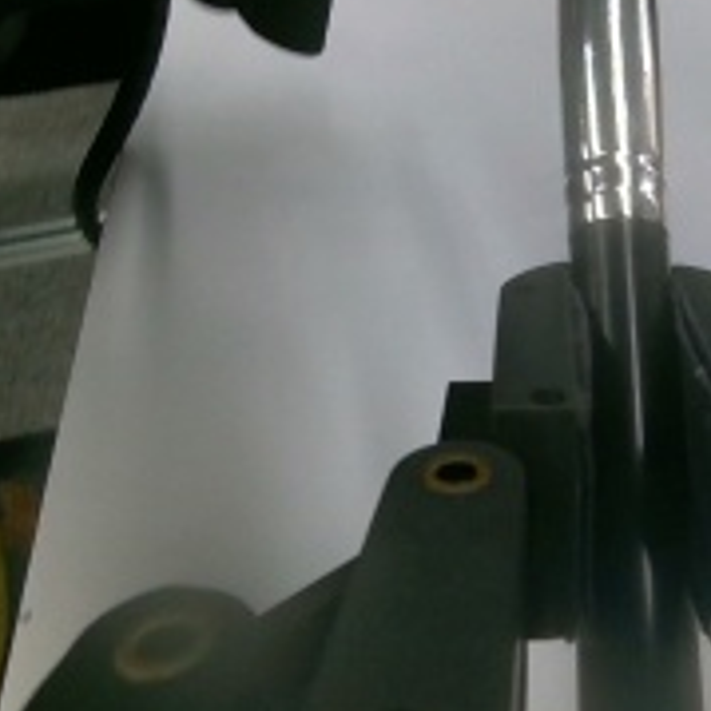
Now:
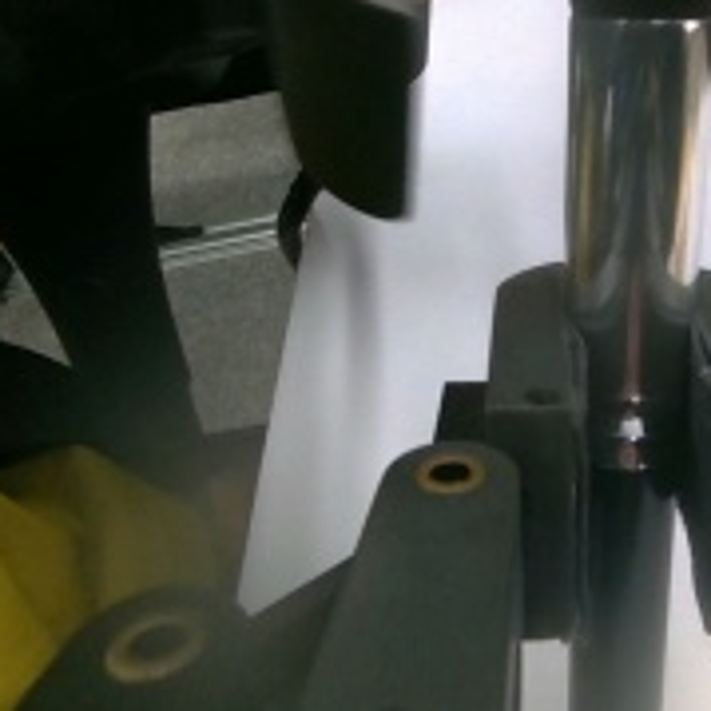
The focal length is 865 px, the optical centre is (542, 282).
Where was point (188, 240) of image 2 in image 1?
out of view
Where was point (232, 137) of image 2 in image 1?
[28, 134]
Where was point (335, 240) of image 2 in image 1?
[136, 229]
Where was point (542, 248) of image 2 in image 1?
[347, 236]
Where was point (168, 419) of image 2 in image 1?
out of view
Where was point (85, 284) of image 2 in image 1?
out of view
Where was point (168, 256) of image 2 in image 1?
out of view
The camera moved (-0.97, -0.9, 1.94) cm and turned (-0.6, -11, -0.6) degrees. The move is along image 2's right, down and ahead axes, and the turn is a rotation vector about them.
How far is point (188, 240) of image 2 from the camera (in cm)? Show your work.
In image 1: out of view, so can't triangulate
Depth ~ 148.3 cm
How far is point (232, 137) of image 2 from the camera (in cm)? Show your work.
In image 1: (28, 134)
Lens distortion: small
Corrected for the turn = (28, 134) rotated by (0.6, 11, 0.6) degrees = (233, 134)
Disparity in y = 134 - 137 = -3 px, too small to triangulate
Depth ~ 171.3 cm
